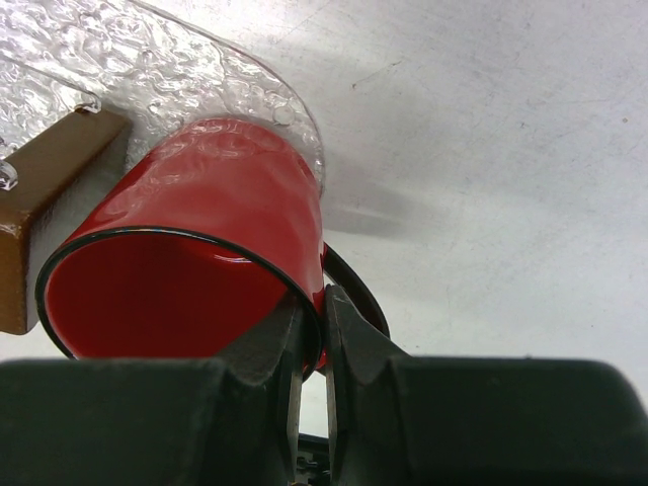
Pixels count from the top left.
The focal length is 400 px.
[request] The point at (174, 181) further away than the point at (282, 38)? Yes or no?
[reply] no
[request] Of the two, the point at (169, 289) and the point at (381, 288), which one is farther back?
[reply] the point at (381, 288)
[request] What's the depth to the point at (616, 118)? Answer in mm.
[reply] approximately 170 mm
